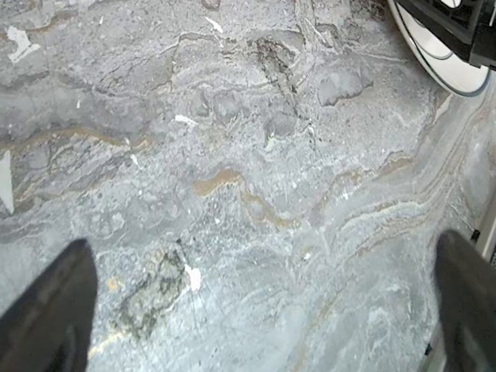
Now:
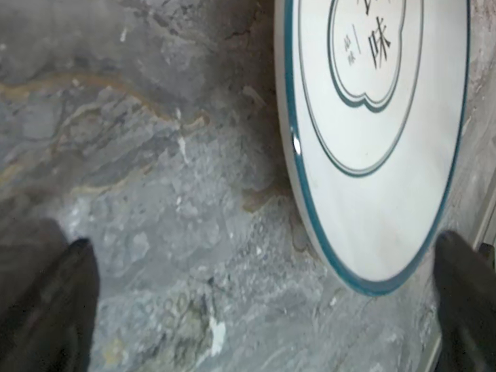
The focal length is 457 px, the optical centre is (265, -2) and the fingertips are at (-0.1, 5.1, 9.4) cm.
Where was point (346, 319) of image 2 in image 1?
[326, 270]
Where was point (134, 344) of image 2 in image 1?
[127, 279]
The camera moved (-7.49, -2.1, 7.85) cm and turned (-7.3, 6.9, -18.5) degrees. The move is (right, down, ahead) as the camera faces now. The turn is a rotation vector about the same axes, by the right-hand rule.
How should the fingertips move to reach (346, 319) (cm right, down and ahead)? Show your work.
Match in image 1: (326, 270)
Lens distortion: small
With the camera's turn undone = (326, 270) rotated by (7.3, -6.9, 18.5) degrees = (195, 194)
Disparity in x = 195 − 346 = -151 px
Pixels from centre = 195 − 265 = -70 px
Depth = (focal length × move right − pixels from centre × move ahead) ÷ disparity = (457 × (-7.49) − (-70) × 7.85) ÷ (-151) = (-3422.93 − (-549.5)) ÷ (-151) = -2873.43 ÷ (-151) = 19.0 cm
Right of the camera ≈ 3.4 cm
Down from the camera ≈ 12.4 cm
Offset = (right, down, depth) − fingertips = (3.4, 12.4, 19.0) − (-0.1, 5.1, 9.4) = (3.5, 7.3, 9.6) cm
Is that point where the fingertips would close? no
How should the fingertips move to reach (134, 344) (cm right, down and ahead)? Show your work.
Match in image 1: (127, 279)
Lens distortion: small
With the camera's turn undone = (127, 279) rotated by (7.3, -6.9, 18.5) degrees = (2, 153)
Disparity in y = 153 − 344 = -191 px
Pixels from centre = 153 − (-2) = 155 px
Depth = (focal length × move down − pixels from centre × move ahead) ÷ disparity = (457 × (-2.1) − 155 × 7.85) ÷ (-191) = (-959.7 − 1216.75) ÷ (-191) = -2176.45 ÷ (-191) = 11.4 cm
Right of the camera ≈ -3.3 cm
Down from the camera ≈ 8.1 cm
Offset = (right, down, depth) − fingertips = (-3.3, 8.1, 11.4) − (-0.1, 5.1, 9.4) = (-3.2, 3.0, 2.0) cm
Is that point where the fingertips would close? no
